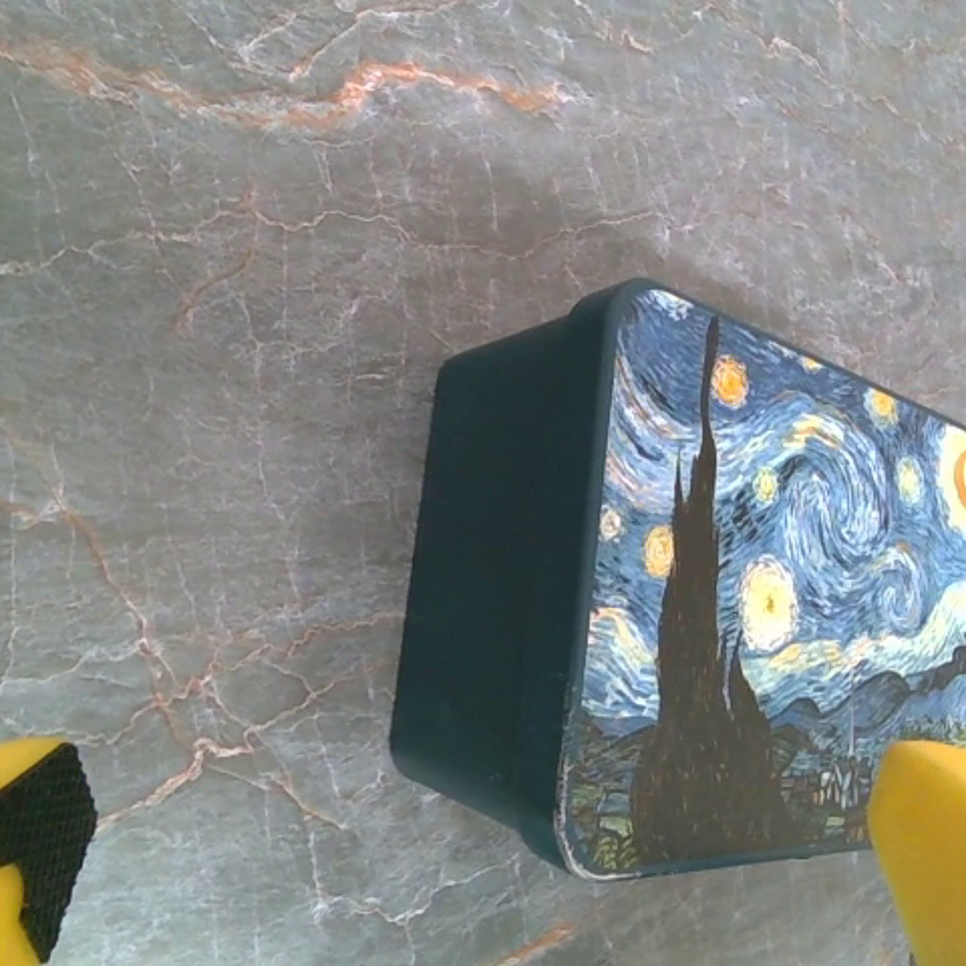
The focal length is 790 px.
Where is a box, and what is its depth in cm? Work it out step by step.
Position in the image: (779, 584)
Opposite edges: (666, 870), (733, 321)
Span in pixels = √((733 - 666)² + (870 - 321)²) = 553 px
Real span ≈ 12.5 cm
Distance = focal length · real span / span in pixels = 790 · 12.5 / 553 = 17.9 cm
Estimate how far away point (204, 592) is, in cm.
19.0
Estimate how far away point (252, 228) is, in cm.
20.3
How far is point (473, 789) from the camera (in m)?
0.182
